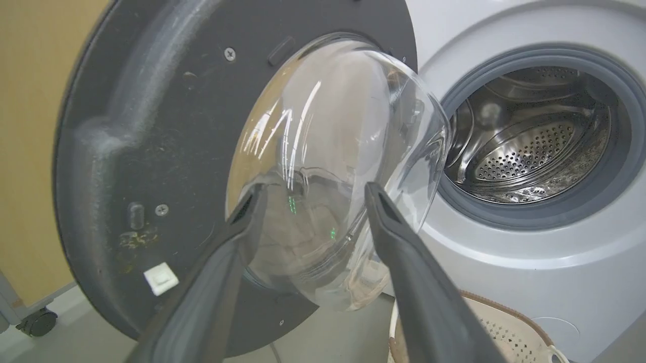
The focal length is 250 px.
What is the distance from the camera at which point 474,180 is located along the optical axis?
84.0 cm

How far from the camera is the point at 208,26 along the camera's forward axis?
0.465ft

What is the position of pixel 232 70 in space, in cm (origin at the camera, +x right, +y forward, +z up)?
(-5.8, 16.1, 7.0)

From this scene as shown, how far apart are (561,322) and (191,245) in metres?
0.751

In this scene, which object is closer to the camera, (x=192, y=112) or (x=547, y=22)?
(x=192, y=112)

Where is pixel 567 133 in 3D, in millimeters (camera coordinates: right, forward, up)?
(680, 641, 118)

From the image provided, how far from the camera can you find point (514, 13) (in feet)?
1.202

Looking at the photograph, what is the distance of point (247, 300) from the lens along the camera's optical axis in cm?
24.3

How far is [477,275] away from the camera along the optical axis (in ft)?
1.783

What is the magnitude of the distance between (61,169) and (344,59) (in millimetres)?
195

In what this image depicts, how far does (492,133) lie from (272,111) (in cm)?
83.1

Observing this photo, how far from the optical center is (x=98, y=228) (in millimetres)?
133

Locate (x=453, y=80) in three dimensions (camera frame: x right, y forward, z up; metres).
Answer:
(0.242, 0.441, 0.175)

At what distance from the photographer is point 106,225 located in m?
0.136

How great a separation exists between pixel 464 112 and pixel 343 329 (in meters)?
0.727

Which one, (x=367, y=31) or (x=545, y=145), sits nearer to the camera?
(x=367, y=31)

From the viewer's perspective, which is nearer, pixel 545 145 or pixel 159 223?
pixel 159 223

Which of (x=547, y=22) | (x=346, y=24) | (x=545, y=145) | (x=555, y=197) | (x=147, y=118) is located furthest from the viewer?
(x=545, y=145)

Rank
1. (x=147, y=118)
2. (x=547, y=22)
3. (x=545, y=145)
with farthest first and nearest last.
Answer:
(x=545, y=145) > (x=547, y=22) > (x=147, y=118)

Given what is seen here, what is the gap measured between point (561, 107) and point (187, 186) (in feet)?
3.024

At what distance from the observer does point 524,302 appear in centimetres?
52.0

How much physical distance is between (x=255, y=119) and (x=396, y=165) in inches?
5.18

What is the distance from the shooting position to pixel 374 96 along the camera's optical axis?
0.681 feet
